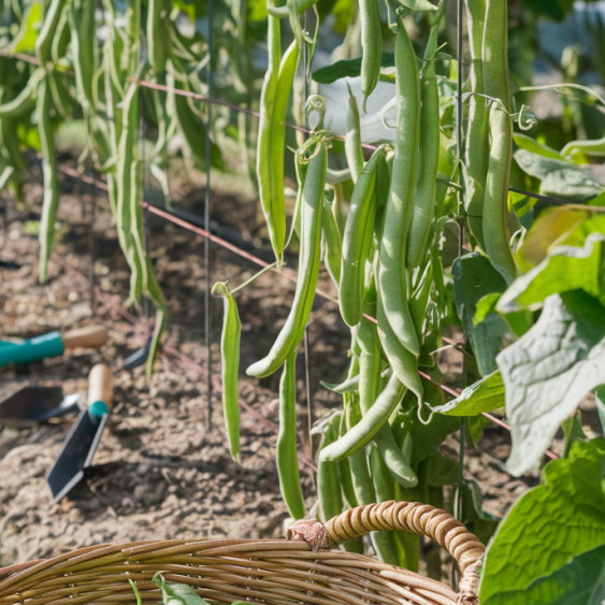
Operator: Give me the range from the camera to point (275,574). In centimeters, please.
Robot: 103.8 centimeters.
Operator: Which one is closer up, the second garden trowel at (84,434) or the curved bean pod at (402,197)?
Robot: The curved bean pod.
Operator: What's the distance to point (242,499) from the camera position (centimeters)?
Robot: 139.1 centimeters.
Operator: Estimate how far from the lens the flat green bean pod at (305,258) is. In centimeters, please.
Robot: 96.2 centimeters.
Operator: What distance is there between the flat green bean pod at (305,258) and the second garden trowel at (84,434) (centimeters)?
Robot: 59.0 centimeters.
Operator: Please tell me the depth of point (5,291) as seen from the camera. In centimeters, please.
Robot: 206.8 centimeters.
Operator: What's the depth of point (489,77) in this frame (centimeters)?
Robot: 96.2 centimeters.
